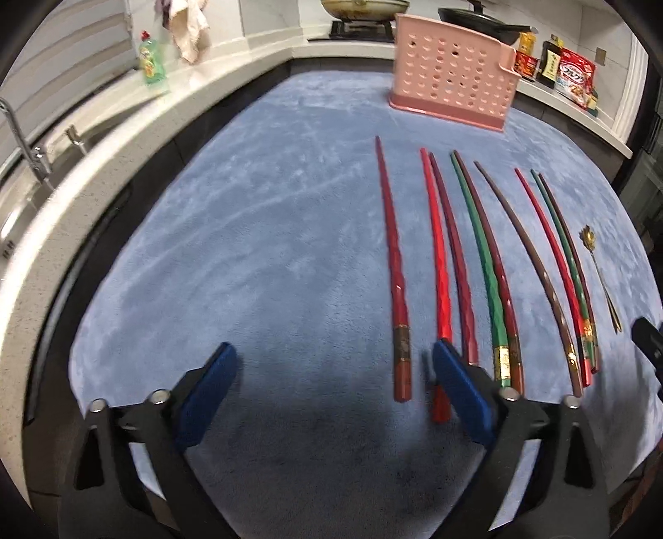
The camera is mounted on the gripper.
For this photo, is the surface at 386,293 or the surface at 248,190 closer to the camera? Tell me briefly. The surface at 386,293, by the look of it.
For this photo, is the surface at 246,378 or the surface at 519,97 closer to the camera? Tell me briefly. The surface at 246,378, by the look of it.
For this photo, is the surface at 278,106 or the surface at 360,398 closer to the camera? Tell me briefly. The surface at 360,398, by the look of it.
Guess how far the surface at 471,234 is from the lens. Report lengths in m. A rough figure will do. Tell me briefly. About 0.17 m.
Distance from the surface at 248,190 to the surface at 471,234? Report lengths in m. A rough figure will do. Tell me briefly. The distance is about 0.18 m.
